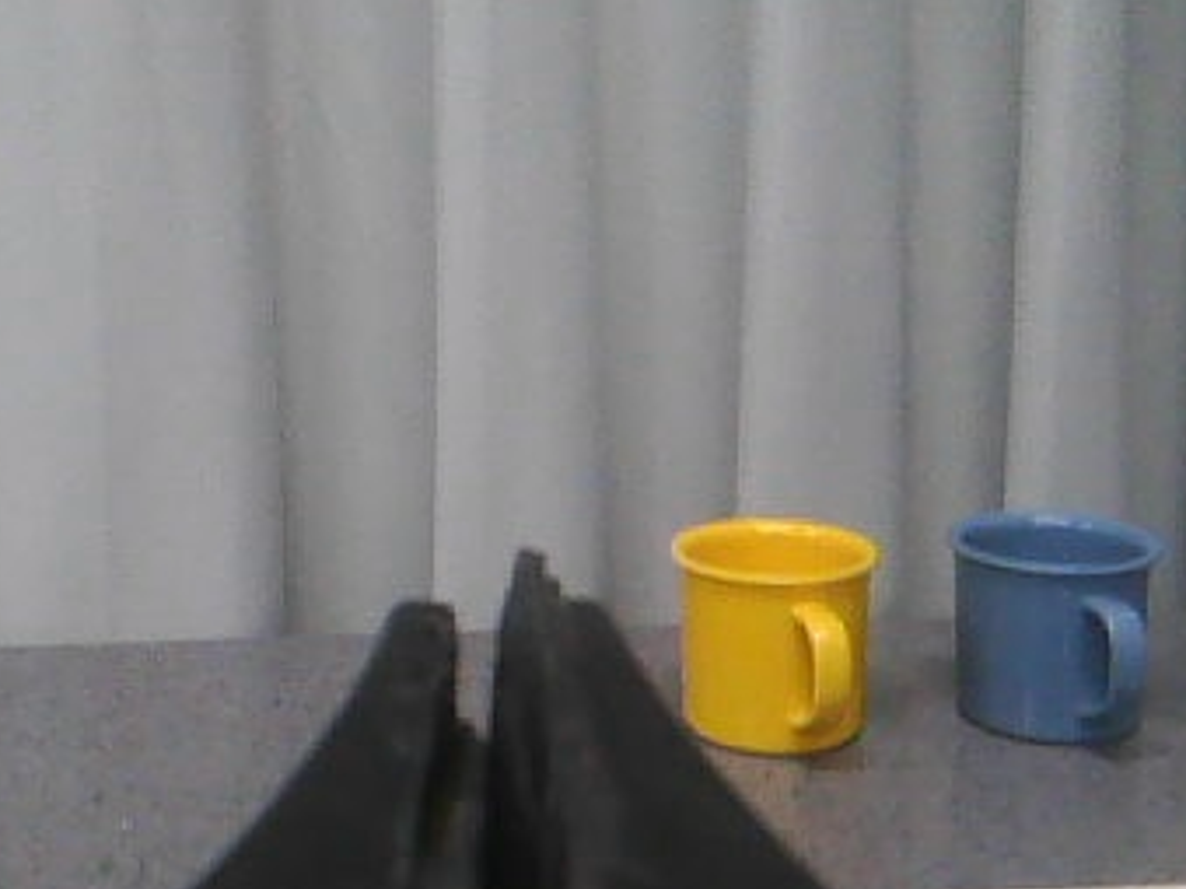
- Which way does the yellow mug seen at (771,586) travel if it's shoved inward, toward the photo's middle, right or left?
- left
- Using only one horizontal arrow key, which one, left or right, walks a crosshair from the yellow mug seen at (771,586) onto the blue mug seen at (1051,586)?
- right
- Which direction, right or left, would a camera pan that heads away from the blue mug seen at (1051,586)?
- left
